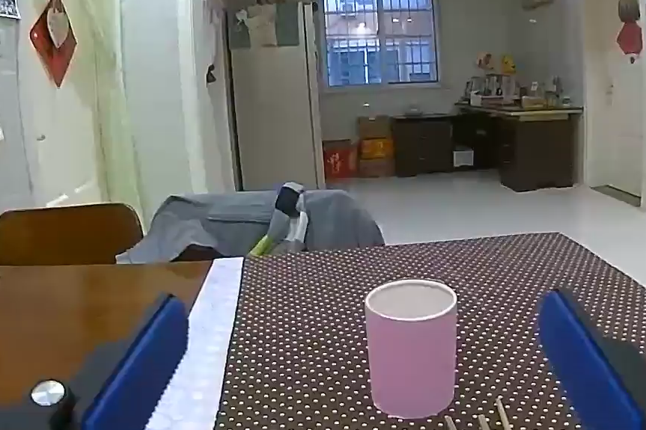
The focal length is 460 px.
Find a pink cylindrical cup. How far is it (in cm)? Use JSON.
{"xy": [411, 348], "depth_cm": 37.3}
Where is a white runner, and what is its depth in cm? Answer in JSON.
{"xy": [185, 416], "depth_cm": 37.8}
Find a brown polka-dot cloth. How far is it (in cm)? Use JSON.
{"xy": [507, 289], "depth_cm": 62.5}
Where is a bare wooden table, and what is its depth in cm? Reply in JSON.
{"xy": [43, 326], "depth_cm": 52.7}
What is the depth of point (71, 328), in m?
0.529
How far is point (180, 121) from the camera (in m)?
2.353
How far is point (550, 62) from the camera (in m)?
4.204
